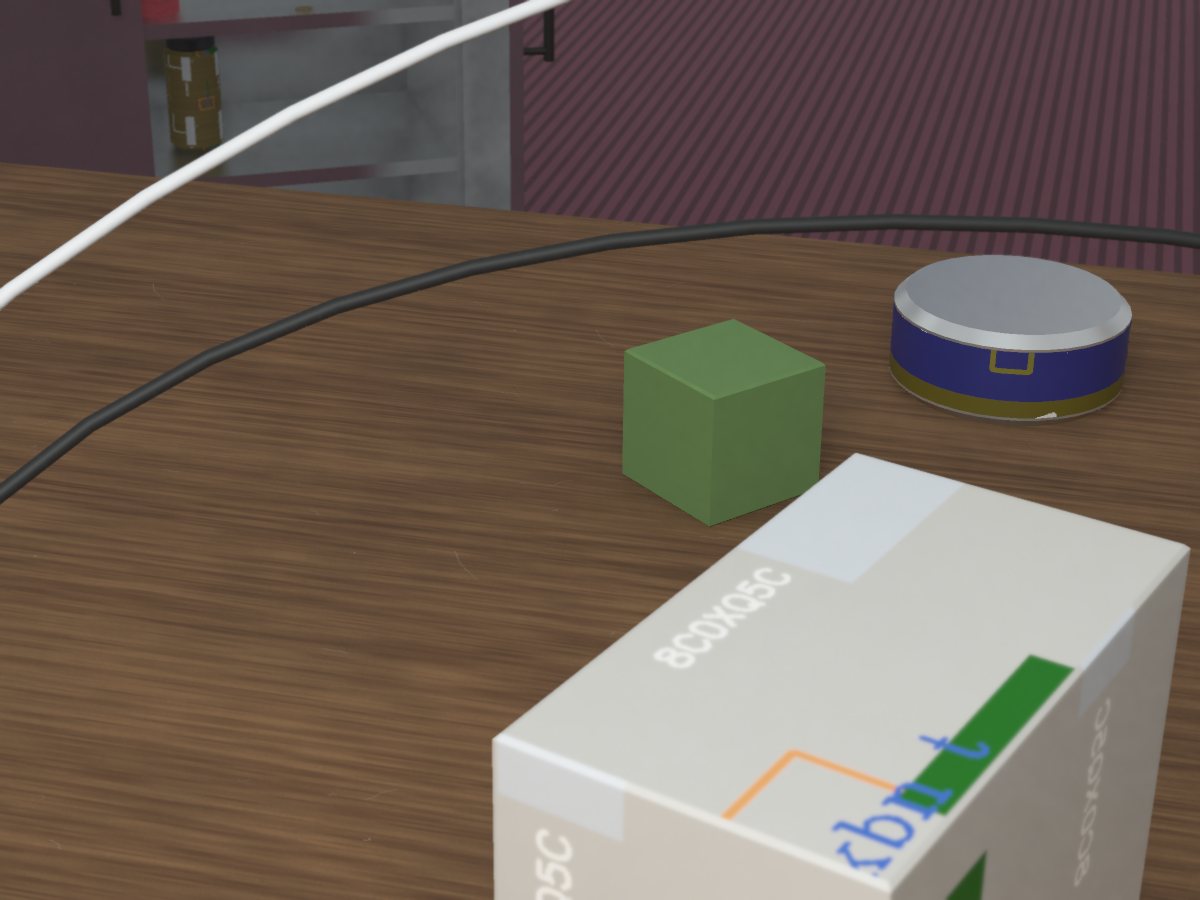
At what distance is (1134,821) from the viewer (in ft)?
1.15

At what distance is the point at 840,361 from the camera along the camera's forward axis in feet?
2.70

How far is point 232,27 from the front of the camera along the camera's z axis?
238.8 cm

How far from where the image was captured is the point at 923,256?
3.024 ft

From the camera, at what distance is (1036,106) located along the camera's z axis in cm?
338.5

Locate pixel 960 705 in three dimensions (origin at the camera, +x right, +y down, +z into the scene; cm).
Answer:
(4.8, 3.4, 29.4)

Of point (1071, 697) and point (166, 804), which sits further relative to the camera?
point (166, 804)

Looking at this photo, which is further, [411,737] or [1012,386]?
[1012,386]

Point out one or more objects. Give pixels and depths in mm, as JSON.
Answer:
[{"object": "can", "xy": [1009, 340], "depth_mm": 757}]

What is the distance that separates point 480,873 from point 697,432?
7.82 inches

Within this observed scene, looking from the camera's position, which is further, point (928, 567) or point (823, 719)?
point (928, 567)

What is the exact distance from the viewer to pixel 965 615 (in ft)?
1.04

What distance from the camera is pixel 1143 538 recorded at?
1.108 ft

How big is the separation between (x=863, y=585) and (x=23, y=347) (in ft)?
1.86

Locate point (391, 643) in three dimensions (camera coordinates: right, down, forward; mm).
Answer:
(-61, 56, 635)

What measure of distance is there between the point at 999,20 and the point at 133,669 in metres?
3.42

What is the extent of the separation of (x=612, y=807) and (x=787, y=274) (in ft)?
2.09

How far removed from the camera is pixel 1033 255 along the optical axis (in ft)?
9.20
